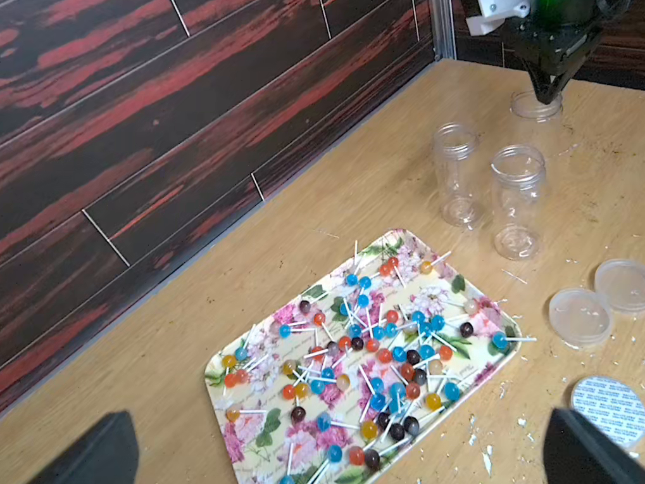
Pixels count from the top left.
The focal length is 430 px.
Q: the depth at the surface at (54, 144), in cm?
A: 49.6 cm or so.
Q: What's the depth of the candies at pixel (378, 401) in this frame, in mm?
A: Its depth is about 431 mm.
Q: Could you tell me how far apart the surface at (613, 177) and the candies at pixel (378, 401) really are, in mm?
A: About 394 mm apart.
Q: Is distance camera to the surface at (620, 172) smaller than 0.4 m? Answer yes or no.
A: No
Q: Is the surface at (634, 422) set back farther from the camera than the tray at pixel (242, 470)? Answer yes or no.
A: No
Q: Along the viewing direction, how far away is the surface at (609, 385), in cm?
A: Approximately 37.3 cm.
